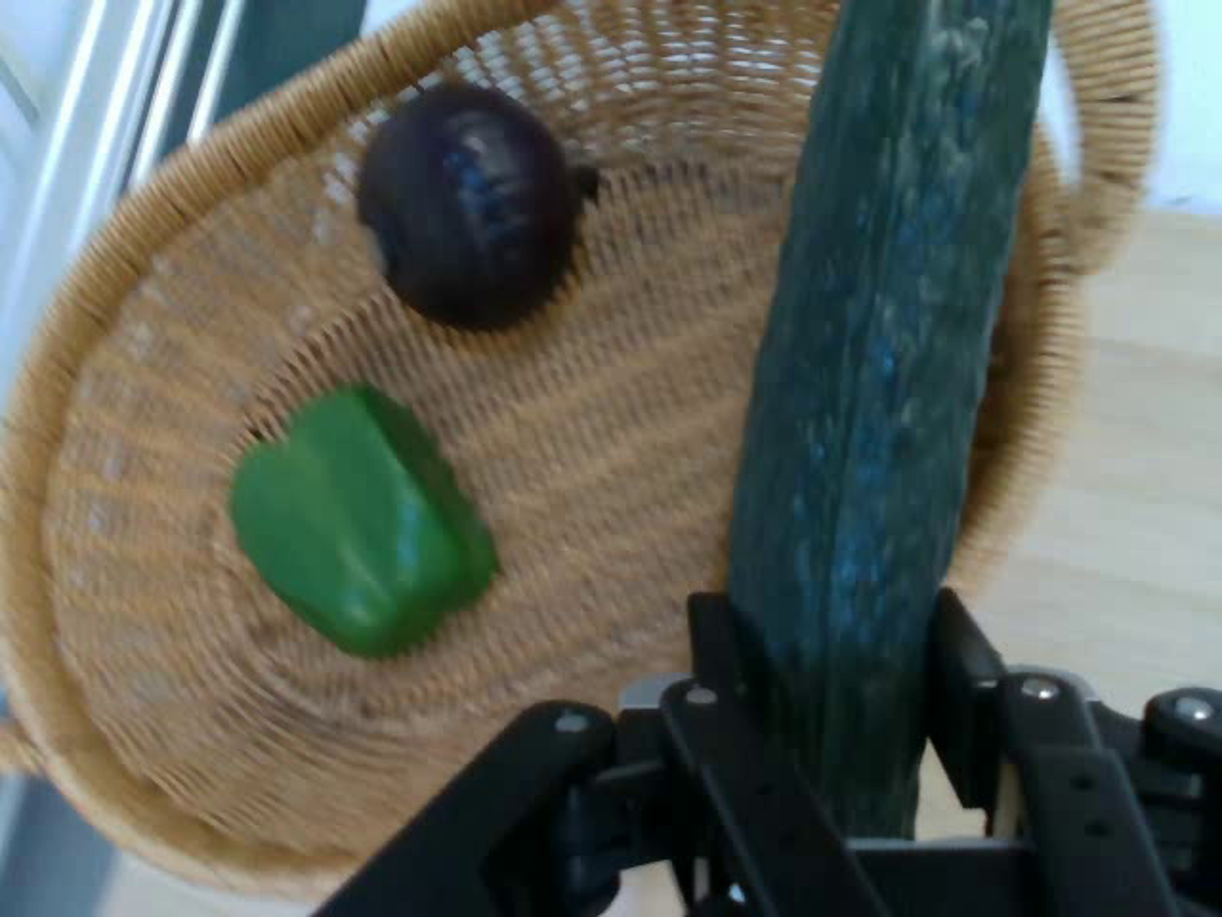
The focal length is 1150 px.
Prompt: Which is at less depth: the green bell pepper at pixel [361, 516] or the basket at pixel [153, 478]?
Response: The green bell pepper.

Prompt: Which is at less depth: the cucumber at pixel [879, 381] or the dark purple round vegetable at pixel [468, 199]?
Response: The cucumber.

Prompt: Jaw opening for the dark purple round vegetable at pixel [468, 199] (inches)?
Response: 2.9 in.

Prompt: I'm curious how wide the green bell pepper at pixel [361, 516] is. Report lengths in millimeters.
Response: 72 mm.

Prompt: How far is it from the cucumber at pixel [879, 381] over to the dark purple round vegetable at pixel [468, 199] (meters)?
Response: 0.224 m.

